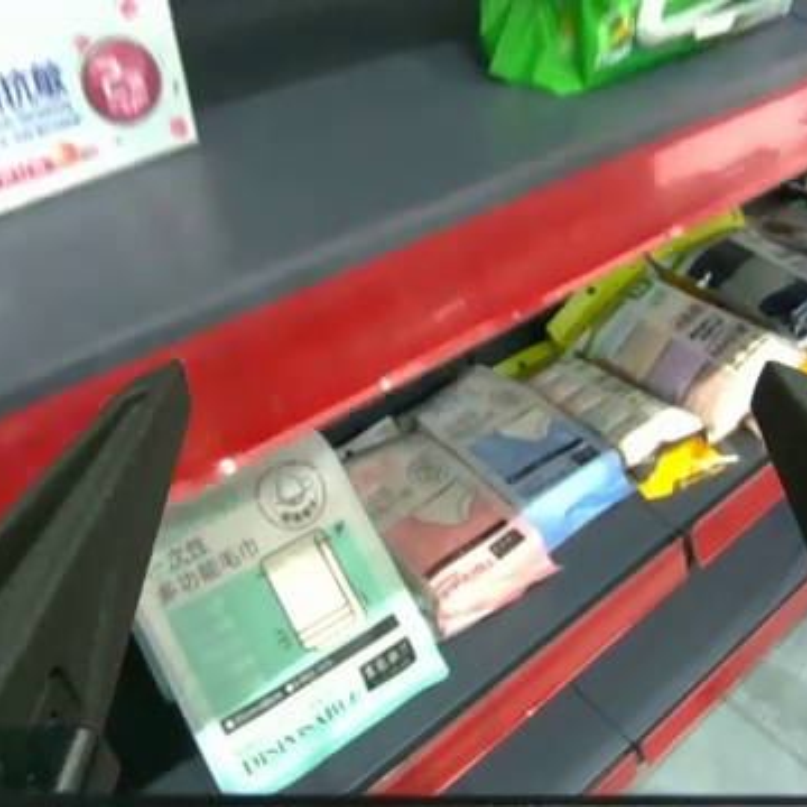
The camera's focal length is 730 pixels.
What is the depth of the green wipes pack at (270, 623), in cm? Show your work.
Real span ≈ 18.1 cm
Endpoints: (162, 682), (391, 558)
Apparent span = √((391 - 162)² + (682 - 558)²) = 260 px
Distance from the camera = focal length · real span / apparent span = 730 · 18.1 / 260 = 50.8 cm
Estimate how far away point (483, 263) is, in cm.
25.4
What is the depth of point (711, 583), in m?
1.073
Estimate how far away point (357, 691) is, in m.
0.526
